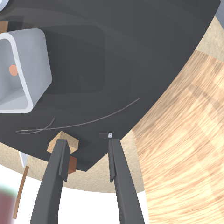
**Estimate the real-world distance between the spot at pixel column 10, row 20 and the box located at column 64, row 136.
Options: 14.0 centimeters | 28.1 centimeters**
28.1 centimeters

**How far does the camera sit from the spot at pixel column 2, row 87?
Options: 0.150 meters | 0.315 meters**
0.150 meters

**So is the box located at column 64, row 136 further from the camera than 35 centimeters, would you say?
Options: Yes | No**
No

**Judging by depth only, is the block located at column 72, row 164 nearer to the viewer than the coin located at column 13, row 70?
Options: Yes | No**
No

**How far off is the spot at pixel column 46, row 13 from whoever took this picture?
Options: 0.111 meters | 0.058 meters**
0.111 meters

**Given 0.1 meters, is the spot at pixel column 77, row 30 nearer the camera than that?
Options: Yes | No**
No

